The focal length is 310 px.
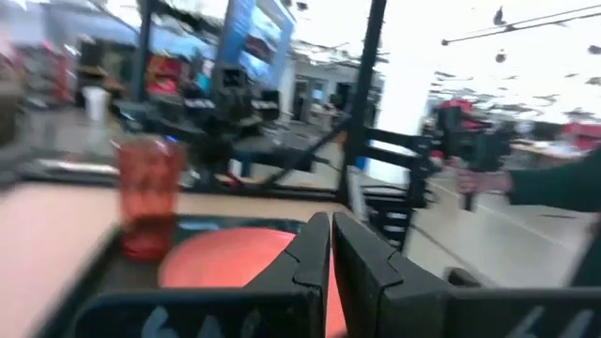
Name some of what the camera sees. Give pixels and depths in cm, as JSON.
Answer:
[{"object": "cup", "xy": [146, 192], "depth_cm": 39.8}]

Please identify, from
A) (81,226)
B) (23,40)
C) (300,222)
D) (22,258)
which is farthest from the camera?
(23,40)

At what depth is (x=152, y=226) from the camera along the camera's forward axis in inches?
16.43

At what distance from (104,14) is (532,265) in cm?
541.1

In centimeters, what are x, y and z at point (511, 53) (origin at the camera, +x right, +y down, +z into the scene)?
(261.9, -147.3, 378.8)

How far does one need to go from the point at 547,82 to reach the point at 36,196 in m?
4.980

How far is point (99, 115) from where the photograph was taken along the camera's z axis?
13.708 ft

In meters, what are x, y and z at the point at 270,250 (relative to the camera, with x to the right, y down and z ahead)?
(-0.050, 0.123, 0.473)

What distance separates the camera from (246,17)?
3.213ft

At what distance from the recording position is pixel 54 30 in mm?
3785

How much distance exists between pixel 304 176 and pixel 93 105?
440.1 cm

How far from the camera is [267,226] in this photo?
1.856 feet

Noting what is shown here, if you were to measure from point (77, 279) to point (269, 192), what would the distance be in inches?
17.51

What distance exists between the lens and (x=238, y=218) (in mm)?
554

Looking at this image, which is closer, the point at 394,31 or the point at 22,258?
the point at 22,258

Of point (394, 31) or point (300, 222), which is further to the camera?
point (394, 31)

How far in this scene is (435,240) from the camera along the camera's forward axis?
256.6 cm

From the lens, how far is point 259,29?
1082 mm
